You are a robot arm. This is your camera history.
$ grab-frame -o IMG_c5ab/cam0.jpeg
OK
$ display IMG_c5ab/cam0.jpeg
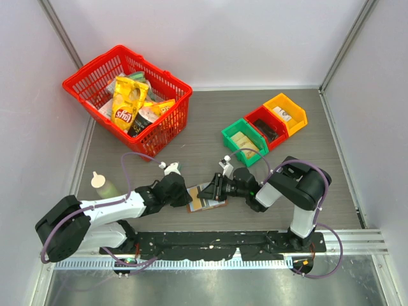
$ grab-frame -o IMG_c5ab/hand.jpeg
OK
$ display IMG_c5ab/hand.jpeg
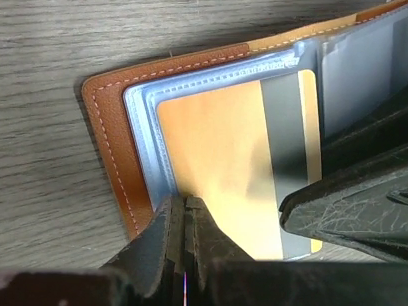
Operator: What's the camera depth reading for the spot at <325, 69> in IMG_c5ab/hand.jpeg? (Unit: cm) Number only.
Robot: 14.7
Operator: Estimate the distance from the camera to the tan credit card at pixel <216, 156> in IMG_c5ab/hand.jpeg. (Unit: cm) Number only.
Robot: 14.4
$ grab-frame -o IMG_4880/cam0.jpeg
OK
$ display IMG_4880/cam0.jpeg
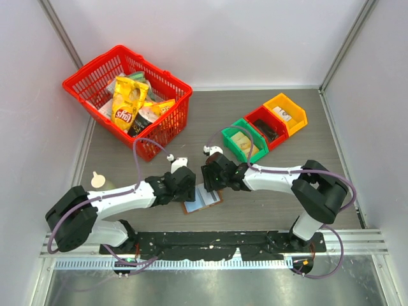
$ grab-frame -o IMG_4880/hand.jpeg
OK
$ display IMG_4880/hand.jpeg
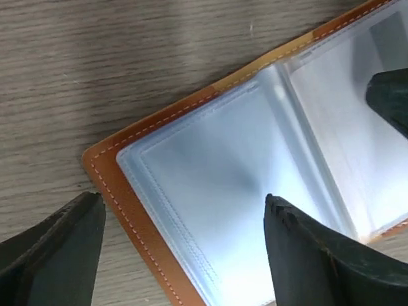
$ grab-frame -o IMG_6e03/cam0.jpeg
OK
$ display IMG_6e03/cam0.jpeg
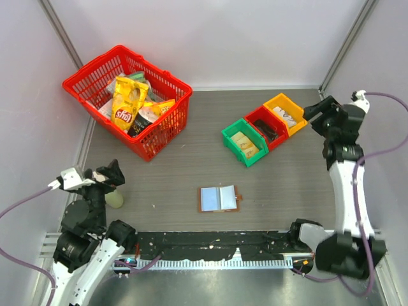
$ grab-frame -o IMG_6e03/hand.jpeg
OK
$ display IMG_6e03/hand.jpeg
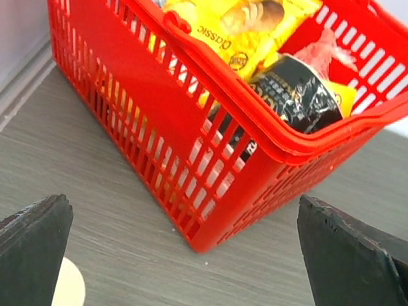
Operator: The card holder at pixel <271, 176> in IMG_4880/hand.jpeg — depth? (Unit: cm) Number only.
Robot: 16.1
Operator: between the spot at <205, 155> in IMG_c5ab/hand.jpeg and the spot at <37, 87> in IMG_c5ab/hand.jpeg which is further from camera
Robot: spot at <205, 155> in IMG_c5ab/hand.jpeg
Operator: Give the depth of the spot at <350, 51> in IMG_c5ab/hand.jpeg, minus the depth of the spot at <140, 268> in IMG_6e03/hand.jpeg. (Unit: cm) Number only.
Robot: -27.0
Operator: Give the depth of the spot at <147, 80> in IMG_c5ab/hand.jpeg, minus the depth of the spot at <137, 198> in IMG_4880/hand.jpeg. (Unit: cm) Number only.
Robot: -2.5
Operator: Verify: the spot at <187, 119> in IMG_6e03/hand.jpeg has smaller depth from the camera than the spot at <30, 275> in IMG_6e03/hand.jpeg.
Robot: No
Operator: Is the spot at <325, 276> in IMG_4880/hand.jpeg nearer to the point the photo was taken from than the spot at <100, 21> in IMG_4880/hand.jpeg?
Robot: Yes
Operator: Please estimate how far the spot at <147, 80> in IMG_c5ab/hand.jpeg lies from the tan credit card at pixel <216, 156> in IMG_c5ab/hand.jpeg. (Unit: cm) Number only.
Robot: 3.7
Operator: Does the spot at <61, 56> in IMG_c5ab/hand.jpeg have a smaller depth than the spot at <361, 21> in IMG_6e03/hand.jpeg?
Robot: Yes
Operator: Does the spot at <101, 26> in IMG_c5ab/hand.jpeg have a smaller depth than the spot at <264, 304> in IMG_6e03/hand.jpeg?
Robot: Yes
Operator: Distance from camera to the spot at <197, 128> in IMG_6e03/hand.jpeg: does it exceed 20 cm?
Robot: Yes
